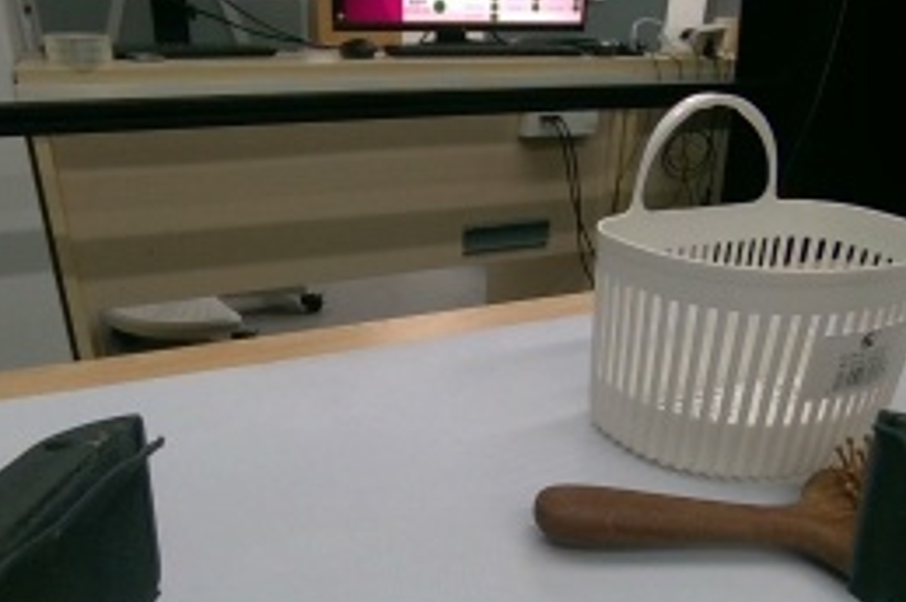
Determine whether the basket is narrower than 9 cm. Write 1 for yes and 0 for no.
0

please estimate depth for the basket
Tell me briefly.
Around 29.7 cm.

